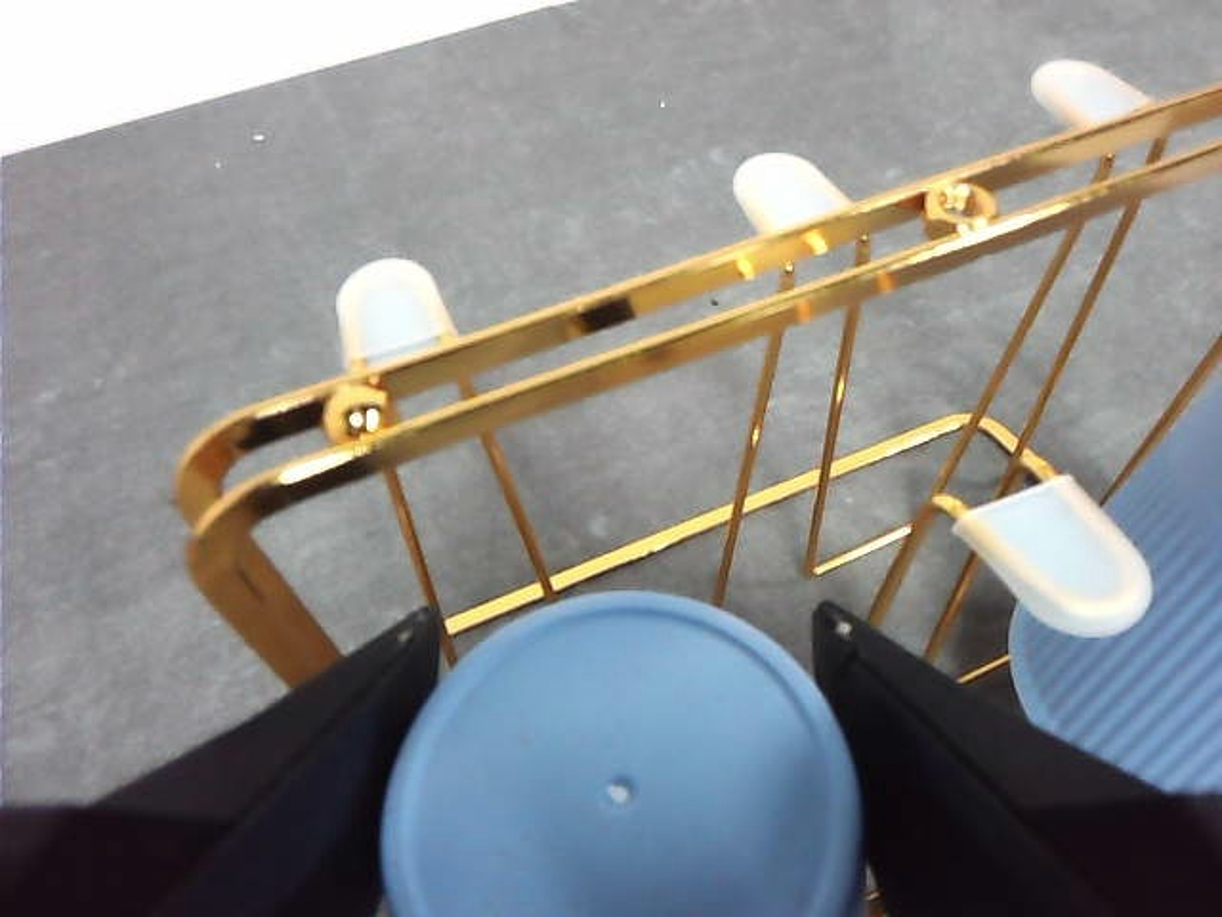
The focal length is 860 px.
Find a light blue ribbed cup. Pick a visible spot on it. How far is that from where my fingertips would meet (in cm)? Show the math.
Where the fingertips would meet: at (624, 634), depth ≈ 13.3 cm
Light blue ribbed cup: at (625, 755), depth ≈ 9.8 cm
Forward = object depth − fingertip depth = 9.8 − 13.3 = -3.5 cm
Right of the fingertips ≈ 0.0 cm
Down from the fingertips ≈ 0.6 cm
Straight-line distance = √(forward² + right² + down²) = √((-3.5)² + 0.0² + 0.6²) = 3.6 cm
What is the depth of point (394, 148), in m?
0.461
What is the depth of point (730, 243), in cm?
40.0
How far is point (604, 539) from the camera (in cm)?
30.6
